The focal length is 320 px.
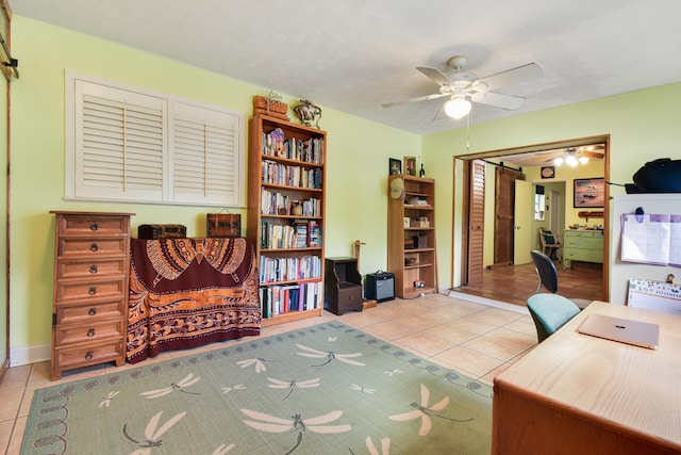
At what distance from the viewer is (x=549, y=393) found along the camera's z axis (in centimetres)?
85

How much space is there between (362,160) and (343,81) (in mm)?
1374

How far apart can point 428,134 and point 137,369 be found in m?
4.80

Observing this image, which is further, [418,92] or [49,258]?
[418,92]

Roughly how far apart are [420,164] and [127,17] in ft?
13.6

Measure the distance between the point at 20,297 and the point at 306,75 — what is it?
2.98m

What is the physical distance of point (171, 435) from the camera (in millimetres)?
1673

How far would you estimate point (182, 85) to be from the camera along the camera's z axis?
9.89ft

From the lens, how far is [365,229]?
458 cm

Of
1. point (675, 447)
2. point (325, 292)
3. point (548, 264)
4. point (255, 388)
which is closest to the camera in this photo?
point (675, 447)

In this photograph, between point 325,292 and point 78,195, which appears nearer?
point 78,195

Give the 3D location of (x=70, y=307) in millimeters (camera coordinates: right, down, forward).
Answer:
(-1855, 549, 2221)

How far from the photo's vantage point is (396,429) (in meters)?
1.74

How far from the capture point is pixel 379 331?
325 cm

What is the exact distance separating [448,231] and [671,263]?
112 inches

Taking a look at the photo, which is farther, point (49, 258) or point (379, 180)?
point (379, 180)

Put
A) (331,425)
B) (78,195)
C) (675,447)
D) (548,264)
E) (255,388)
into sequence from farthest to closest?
(548,264) → (78,195) → (255,388) → (331,425) → (675,447)

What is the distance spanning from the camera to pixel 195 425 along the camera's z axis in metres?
1.75

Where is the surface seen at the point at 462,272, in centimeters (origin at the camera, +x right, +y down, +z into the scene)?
(194, 71, 515)

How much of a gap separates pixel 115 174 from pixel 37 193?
0.52m

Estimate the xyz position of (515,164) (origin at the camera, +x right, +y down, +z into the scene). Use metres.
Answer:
(4.22, -1.51, 7.78)

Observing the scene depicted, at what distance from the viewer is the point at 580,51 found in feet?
8.57

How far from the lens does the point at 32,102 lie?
240 centimetres
